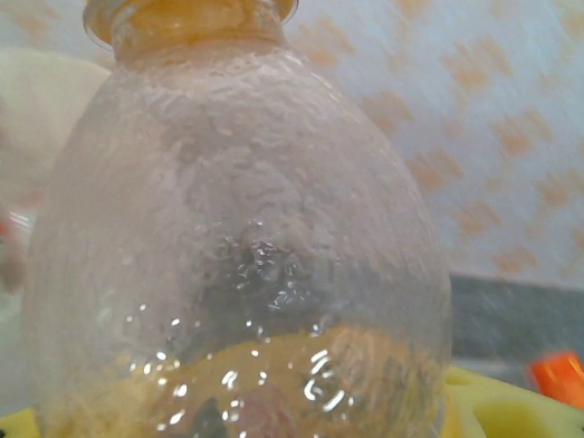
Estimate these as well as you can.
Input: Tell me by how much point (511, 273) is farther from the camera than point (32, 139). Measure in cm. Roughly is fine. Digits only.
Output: 22
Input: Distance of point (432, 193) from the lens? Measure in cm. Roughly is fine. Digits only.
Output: 51
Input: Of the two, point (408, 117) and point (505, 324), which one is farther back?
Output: point (505, 324)
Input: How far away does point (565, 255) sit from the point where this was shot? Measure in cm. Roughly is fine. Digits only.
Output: 56
